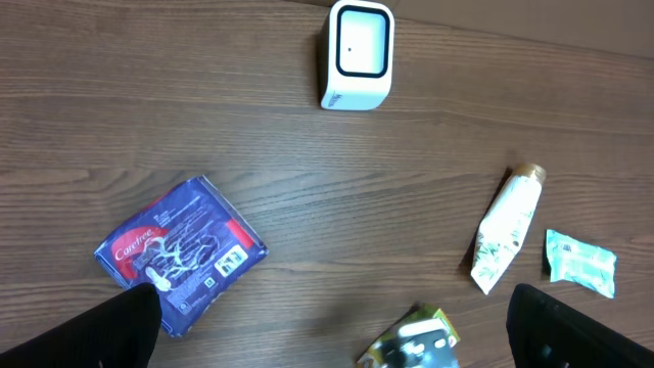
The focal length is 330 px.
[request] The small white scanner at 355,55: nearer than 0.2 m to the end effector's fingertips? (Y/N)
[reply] N
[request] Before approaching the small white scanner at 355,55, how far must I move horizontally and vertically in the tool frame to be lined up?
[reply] right 0.033 m; up 0.034 m
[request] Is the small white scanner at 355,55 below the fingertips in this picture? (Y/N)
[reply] N
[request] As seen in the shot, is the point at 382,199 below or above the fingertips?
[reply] above
